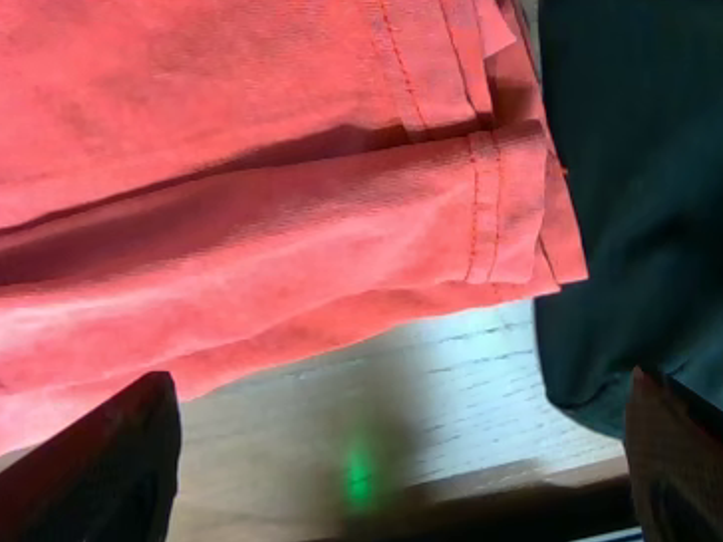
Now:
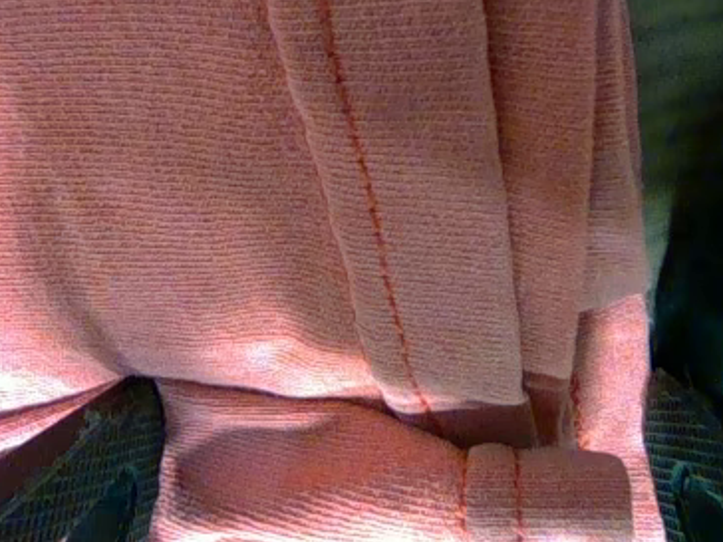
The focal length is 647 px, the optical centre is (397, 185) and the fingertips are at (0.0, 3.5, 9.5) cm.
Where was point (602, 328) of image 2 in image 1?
[499, 65]
